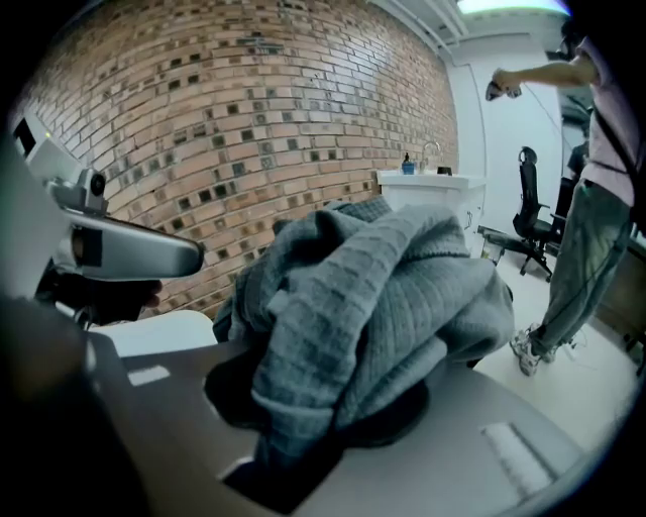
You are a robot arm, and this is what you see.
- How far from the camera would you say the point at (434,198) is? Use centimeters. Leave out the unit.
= 105.2
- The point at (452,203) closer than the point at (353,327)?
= No.
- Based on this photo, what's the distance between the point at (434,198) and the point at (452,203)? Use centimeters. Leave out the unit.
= 15.8
